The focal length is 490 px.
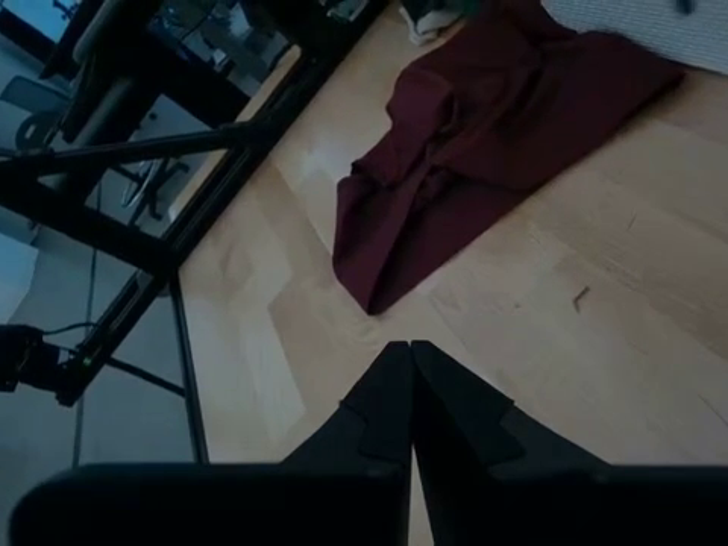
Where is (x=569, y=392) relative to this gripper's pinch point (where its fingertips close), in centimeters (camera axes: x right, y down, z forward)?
(9.4, 4.1, 14.1)

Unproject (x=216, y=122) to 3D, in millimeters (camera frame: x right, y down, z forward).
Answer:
(-305, -310, 1012)

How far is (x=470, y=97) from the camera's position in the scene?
14.41 inches

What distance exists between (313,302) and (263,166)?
272 millimetres

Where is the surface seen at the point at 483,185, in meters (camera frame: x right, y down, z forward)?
(0.082, -0.060, 0.342)

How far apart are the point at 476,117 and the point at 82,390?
0.699 meters

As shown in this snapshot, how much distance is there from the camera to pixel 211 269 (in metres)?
0.612

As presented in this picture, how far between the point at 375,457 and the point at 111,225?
65.8 centimetres

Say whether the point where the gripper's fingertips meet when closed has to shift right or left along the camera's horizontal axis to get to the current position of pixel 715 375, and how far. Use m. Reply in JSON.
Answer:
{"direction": "right", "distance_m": 0.141}

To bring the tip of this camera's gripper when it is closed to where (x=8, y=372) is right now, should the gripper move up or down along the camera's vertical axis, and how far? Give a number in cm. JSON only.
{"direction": "down", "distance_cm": 11.7}

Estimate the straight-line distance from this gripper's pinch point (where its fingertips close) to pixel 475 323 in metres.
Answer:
0.207

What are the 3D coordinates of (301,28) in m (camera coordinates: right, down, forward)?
(-0.074, -0.285, 0.573)

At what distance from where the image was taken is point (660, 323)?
0.235 m

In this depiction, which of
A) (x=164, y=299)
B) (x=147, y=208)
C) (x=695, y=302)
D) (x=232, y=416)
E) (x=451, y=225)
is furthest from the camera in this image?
(x=147, y=208)

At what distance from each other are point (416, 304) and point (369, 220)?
0.094 metres

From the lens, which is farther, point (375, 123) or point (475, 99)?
point (375, 123)

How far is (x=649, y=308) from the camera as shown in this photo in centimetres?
24.1

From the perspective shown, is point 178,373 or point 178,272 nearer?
point 178,373

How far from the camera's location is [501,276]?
0.310 m

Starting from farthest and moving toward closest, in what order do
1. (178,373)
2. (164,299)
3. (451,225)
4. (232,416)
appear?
(164,299) > (178,373) > (232,416) > (451,225)

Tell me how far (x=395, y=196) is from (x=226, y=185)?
0.329 meters

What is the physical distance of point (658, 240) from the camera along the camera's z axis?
25.2 centimetres

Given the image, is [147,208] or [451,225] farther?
[147,208]

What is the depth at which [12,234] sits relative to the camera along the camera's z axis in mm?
5000

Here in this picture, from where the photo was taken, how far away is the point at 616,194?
27.9cm

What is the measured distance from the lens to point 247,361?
0.467 metres

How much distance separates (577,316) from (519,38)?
0.214 metres
